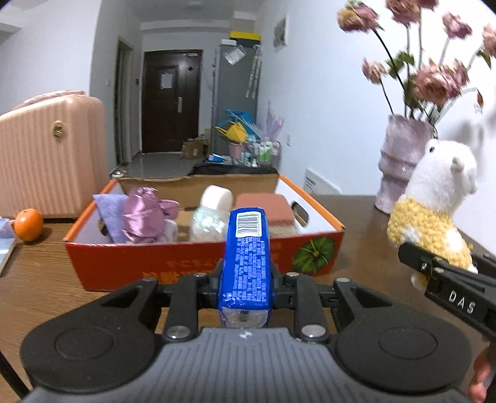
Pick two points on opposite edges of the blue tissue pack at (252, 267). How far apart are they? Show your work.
Real span ≈ 2.4 cm
Endpoints: (223, 267), (270, 267)
Span in the image = 270 − 223 = 47 px
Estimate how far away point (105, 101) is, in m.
2.377
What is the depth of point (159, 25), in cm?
308.7
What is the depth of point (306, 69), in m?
1.373
